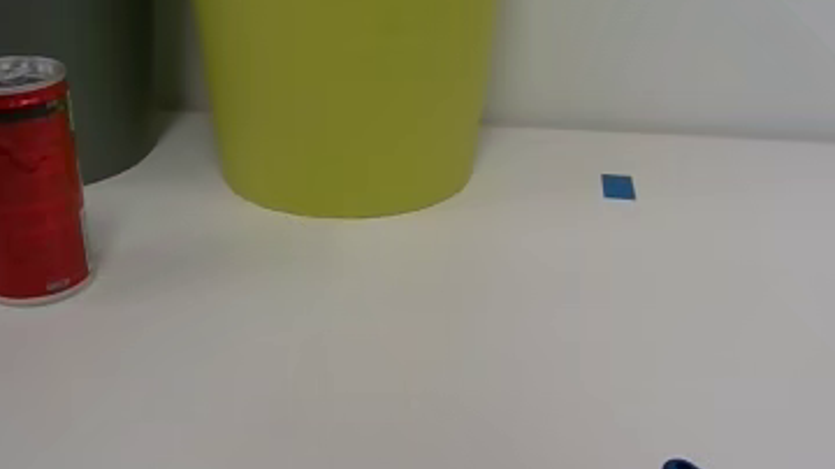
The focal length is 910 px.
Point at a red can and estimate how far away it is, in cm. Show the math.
Position in the image: (10, 133)
Edge pixels: (1, 59), (35, 300)
Size in pixels = sqrt((35 - 1)**2 + (300 - 59)**2) = 243 px
True size ~ 11.2 cm
Depth = focal length * true size / size in pixels = 910 * 11.2 / 243 = 41.9 cm
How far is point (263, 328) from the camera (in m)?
0.41
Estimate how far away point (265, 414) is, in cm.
35.5
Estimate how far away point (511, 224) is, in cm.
51.2
